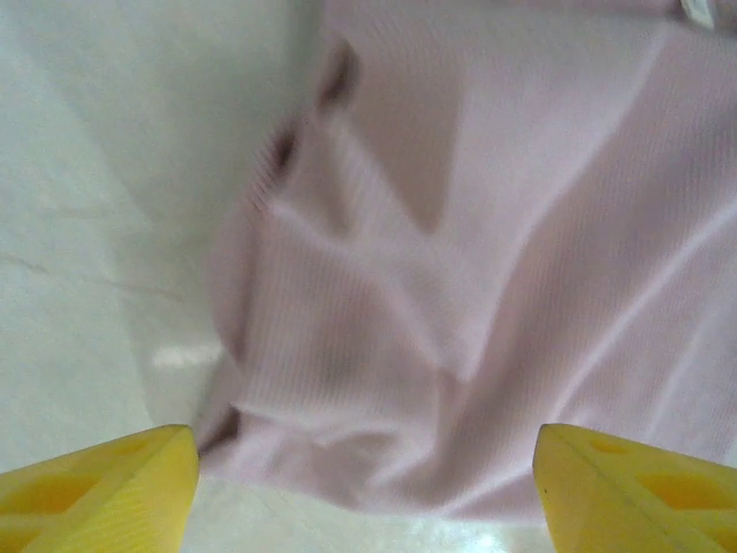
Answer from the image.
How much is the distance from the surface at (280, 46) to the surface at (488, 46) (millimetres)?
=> 54 millimetres.
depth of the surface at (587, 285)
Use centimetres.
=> 14.3 centimetres.
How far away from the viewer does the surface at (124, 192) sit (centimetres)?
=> 12.1 centimetres.
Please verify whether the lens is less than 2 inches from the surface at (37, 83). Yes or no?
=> No.
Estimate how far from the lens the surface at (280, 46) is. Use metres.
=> 0.119 metres.
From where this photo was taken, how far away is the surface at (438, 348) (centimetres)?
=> 13.2 centimetres.
